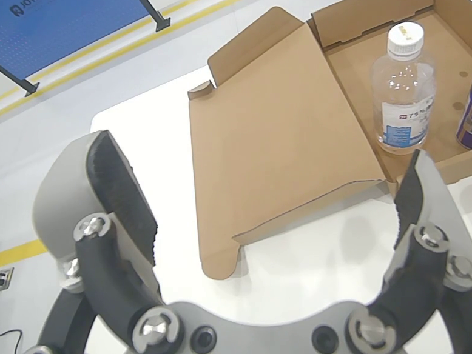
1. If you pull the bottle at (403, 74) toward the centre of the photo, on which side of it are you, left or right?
left
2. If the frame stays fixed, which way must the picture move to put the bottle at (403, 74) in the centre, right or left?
left
